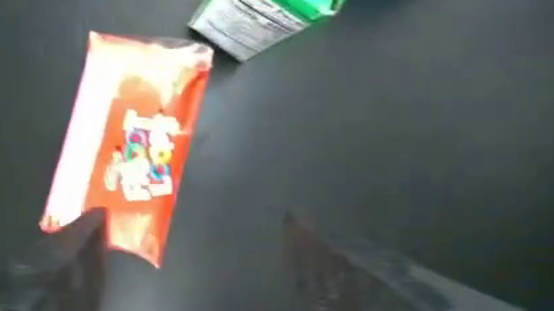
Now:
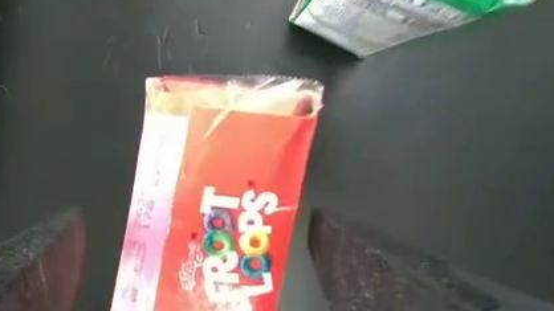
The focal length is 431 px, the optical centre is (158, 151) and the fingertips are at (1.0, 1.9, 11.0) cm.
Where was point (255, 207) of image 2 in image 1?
[163, 128]
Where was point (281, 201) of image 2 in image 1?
[181, 126]
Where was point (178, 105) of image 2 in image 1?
[114, 53]
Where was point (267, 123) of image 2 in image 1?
[176, 69]
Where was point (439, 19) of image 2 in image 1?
[288, 24]
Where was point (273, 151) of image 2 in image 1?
[178, 88]
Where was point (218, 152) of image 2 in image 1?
[139, 85]
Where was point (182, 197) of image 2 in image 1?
[111, 117]
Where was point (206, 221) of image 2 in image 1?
[128, 136]
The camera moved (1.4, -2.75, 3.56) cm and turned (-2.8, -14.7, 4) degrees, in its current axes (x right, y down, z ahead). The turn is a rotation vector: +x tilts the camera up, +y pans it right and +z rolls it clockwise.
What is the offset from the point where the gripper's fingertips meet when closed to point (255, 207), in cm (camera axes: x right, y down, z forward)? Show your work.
In image 1: (163, 128)
Lens distortion: small
Corrected for the turn = (163, 128) rotated by (2.8, 14.7, -4) degrees = (274, 101)
Parallax in y = 101 - 207 = -106 px
Pixels from centre = 101 - 151 = -50 px
Depth = (focal length * move down - pixels from centre * move ahead) / parallax = (431 * (-2.75) - (-50) * 3.56) / (-106) = (-1185.25 - (-178)) / (-106) = -1007.25 / (-106) = 9.5 cm
Right of the camera = (x - centre x) * depth / focal length = (255 - 158) * 9.5 / 431 = 2.1 cm
Down from the camera = (y - centre y) * depth / focal length = (207 - 151) * 9.5 / 431 = 1.2 cm
From the fingertips = (right, down, depth) - fingertips = (2.1, 1.2, 9.5) - (1.0, 1.9, 11.0) = (1.1, -0.7, -1.5) cm
Between the fingers? maybe
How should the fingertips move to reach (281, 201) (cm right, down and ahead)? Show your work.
In image 1: (181, 126)
Lens distortion: small
Corrected for the turn = (181, 126) rotated by (2.8, 14.7, -4) degrees = (294, 97)
Parallax in y = 97 - 201 = -104 px
Pixels from centre = 97 - 151 = -54 px
Depth = (focal length * move down - pixels from centre * move ahead) / parallax = (431 * (-2.75) - (-54) * 3.56) / (-104) = (-1185.25 - (-192.24)) / (-104) = -993.01 / (-104) = 9.5 cm
Right of the camera = (x - centre x) * depth / focal length = (281 - 158) * 9.5 / 431 = 2.7 cm
Down from the camera = (y - centre y) * depth / focal length = (201 - 151) * 9.5 / 431 = 1.1 cm
From the fingertips = (right, down, depth) - fingertips = (2.7, 1.1, 9.5) - (1.0, 1.9, 11.0) = (1.7, -0.8, -1.5) cm
Between the fingers? maybe
